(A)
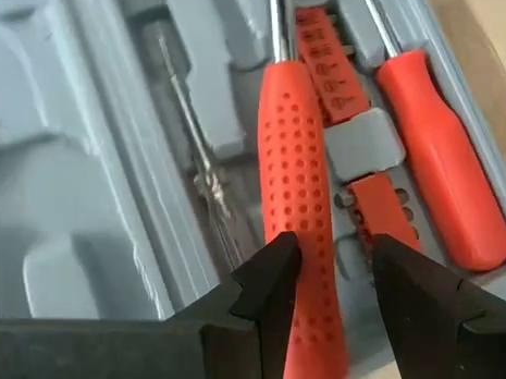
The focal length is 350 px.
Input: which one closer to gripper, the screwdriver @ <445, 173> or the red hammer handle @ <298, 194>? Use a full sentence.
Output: The fingertips lie closer to one of the screwdriver @ <445, 173> and the red hammer handle @ <298, 194>: the red hammer handle.
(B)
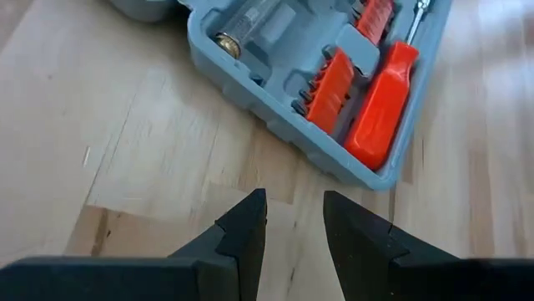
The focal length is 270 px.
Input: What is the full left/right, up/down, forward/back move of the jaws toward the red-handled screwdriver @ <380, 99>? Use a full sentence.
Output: For the jaws to reach the red-handled screwdriver @ <380, 99>, they need to travel 5.0 centimeters right, 3.2 centimeters up and 5.2 centimeters forward.
